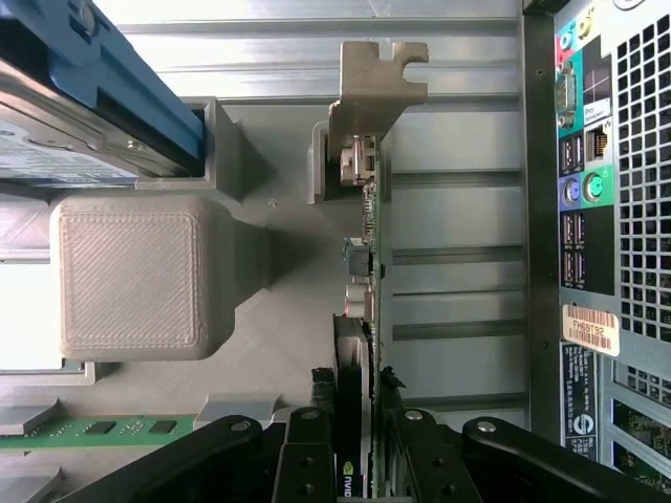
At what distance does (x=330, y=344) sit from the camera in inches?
8.33

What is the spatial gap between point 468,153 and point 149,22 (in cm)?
17.8

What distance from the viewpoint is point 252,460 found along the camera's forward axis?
9.4 cm

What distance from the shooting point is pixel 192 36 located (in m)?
0.211

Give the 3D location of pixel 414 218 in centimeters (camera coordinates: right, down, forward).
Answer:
(4.2, -2.0, 21.6)

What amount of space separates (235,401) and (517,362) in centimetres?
14.9

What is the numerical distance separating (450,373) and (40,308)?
20.3 cm

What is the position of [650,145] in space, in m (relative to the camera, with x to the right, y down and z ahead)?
(0.112, -0.040, 0.145)

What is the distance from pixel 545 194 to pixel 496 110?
0.052 meters

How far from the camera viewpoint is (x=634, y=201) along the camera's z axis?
0.501ft

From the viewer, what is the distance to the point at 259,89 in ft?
0.697

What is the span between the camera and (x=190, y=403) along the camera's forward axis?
20.9cm

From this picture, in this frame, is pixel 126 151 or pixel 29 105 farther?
pixel 126 151

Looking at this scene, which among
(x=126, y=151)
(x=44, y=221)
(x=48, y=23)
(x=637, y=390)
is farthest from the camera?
(x=44, y=221)

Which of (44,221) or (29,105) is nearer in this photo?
(29,105)

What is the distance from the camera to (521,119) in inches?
8.12

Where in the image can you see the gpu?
[367, 241]

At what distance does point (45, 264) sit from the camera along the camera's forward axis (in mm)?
192
